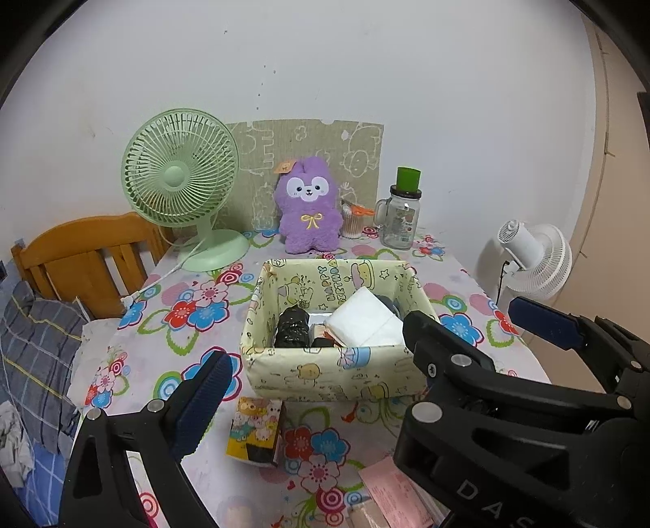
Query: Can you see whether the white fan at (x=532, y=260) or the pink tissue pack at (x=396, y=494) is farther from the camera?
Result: white fan
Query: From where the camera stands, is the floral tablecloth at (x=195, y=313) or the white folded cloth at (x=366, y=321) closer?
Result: white folded cloth
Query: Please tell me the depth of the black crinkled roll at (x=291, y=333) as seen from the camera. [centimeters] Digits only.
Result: 30.4
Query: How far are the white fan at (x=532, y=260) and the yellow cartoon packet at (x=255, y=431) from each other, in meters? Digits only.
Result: 0.828
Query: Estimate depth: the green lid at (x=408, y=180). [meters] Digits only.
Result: 0.480
